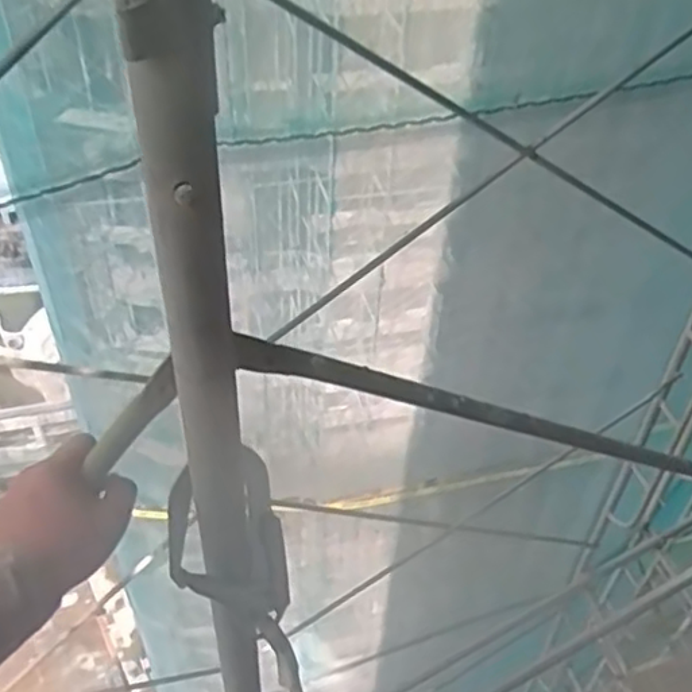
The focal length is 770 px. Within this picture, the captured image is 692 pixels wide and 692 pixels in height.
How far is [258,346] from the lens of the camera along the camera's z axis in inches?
22.96

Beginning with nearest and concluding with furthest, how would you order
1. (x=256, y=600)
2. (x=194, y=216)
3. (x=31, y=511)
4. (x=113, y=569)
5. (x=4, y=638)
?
1. (x=194, y=216)
2. (x=4, y=638)
3. (x=31, y=511)
4. (x=256, y=600)
5. (x=113, y=569)

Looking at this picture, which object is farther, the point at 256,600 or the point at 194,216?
the point at 256,600

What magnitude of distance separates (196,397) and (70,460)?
0.121m

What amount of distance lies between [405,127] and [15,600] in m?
1.671

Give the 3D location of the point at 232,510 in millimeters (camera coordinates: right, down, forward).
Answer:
(-98, 142, 669)

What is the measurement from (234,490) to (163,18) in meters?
0.408

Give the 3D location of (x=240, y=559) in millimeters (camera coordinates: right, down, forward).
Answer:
(-94, 191, 694)

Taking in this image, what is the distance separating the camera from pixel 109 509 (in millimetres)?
607

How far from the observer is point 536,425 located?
2.788 feet

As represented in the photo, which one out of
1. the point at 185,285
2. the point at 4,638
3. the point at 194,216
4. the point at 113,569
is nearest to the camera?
the point at 194,216

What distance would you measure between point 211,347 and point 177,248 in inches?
4.21

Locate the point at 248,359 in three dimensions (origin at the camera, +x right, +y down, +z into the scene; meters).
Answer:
(-0.074, 0.010, 0.587)

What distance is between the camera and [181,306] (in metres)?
0.505

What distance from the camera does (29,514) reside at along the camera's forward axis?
603 millimetres

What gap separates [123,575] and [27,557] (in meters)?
2.026

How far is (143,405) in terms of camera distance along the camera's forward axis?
1.934ft

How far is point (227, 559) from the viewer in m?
0.691

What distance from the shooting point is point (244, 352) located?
22.79 inches

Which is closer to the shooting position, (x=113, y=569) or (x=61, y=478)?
(x=61, y=478)

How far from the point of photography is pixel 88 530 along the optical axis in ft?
1.947

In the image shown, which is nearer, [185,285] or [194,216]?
[194,216]

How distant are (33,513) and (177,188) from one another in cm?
32.4
